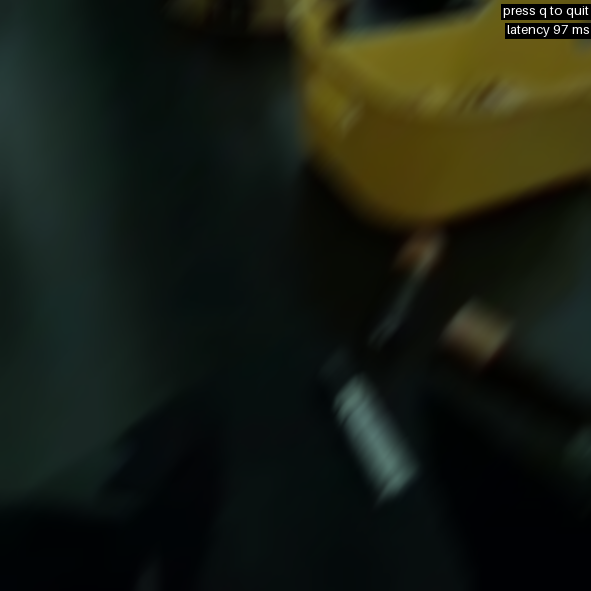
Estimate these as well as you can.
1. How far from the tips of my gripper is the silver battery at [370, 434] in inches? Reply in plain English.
The silver battery at [370, 434] sits 2.0 in from the gripper's fingertips.
